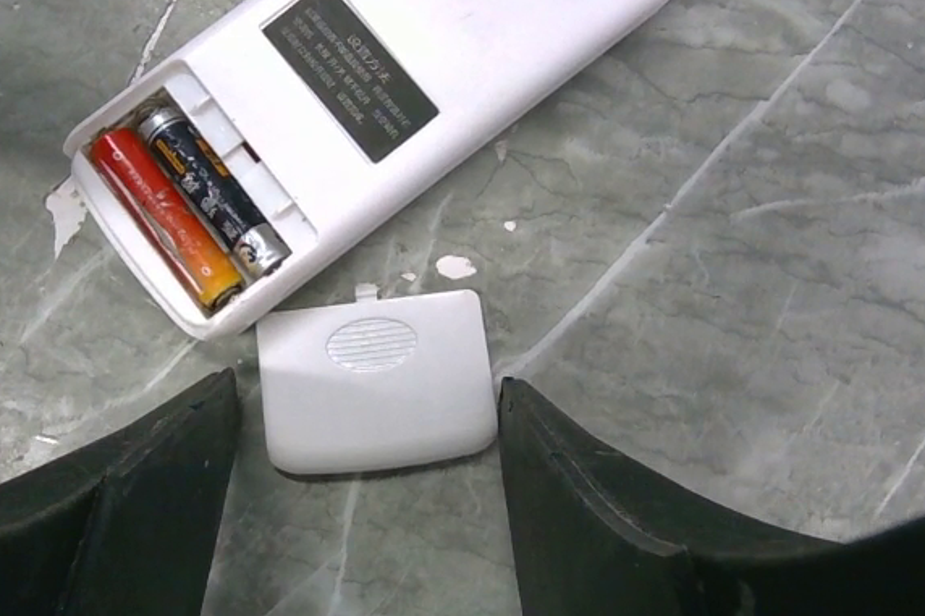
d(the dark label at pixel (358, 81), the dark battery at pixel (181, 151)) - 39 mm
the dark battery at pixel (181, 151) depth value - 145 mm
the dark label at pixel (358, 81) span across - 17 mm
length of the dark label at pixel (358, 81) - 36 mm
